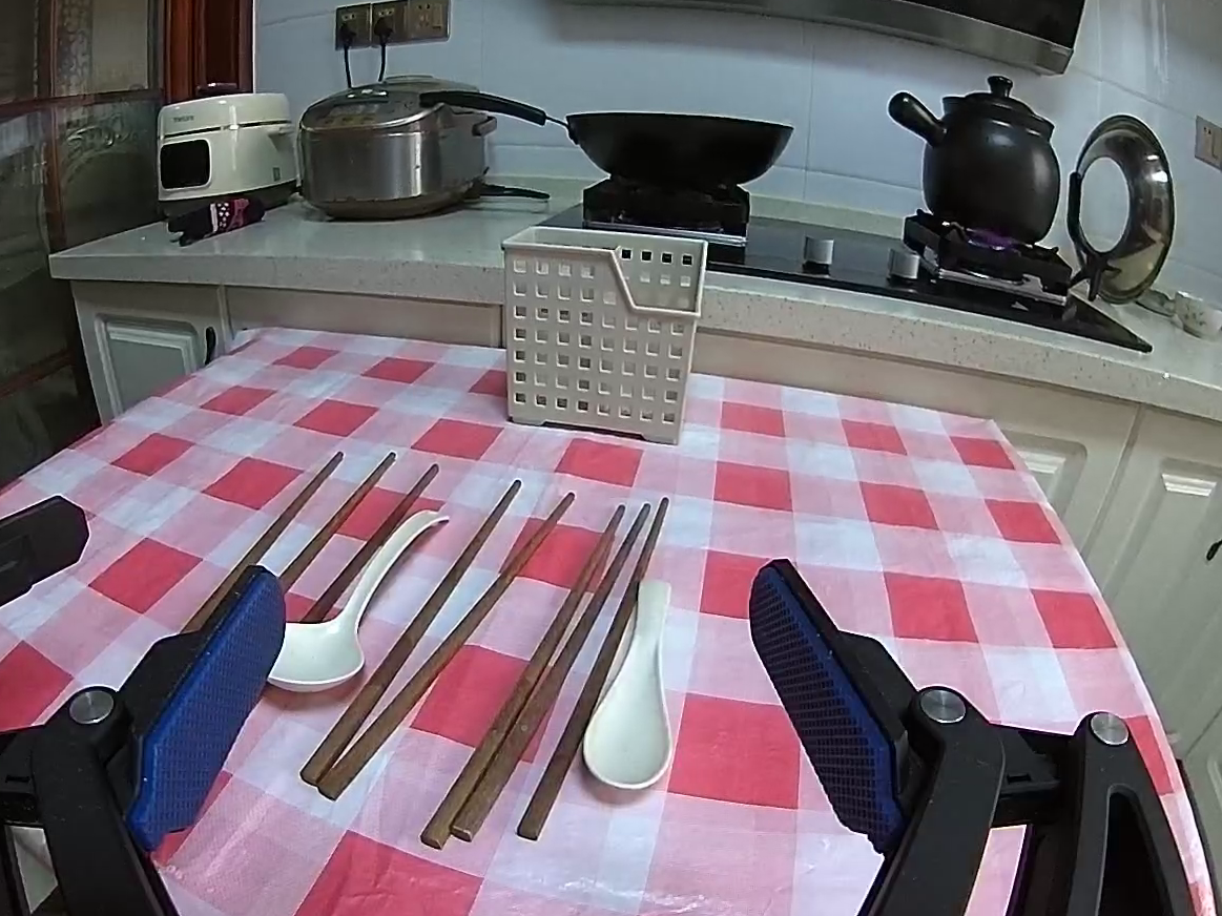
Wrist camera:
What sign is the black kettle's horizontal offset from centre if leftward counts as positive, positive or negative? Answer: Negative.
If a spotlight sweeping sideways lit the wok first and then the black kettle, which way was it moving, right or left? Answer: Right.
